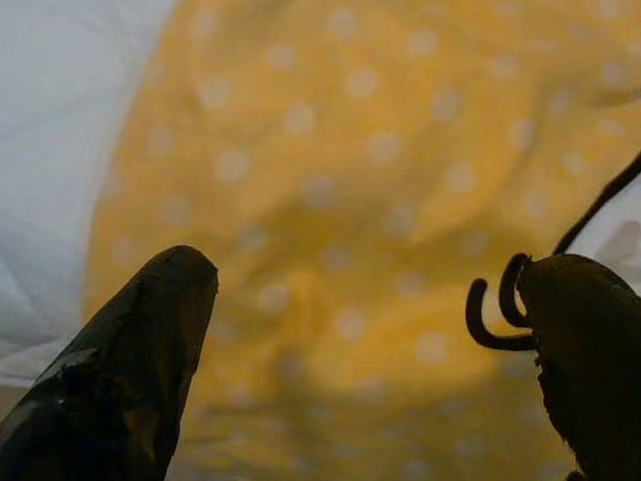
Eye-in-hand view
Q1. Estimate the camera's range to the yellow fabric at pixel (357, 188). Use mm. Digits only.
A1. 165

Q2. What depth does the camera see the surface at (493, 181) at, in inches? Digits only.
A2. 6.6

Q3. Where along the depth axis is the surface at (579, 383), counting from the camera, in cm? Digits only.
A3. 7.9

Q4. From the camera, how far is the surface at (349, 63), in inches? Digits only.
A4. 6.8

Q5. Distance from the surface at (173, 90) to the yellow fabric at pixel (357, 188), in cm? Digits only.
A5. 7.9

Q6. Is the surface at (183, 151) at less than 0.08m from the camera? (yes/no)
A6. no

